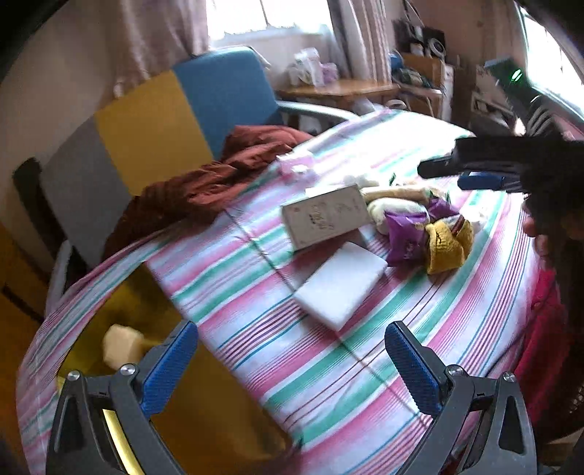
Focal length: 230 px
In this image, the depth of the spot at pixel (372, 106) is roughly 91.0 cm.
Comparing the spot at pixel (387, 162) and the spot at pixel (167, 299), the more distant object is the spot at pixel (387, 162).
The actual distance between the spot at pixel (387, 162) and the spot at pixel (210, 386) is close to 47.5 cm.
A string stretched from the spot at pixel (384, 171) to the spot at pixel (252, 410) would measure 42.8 cm.
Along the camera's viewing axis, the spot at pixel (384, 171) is 38.0 cm out.
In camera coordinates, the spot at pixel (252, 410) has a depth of 17.4 cm.
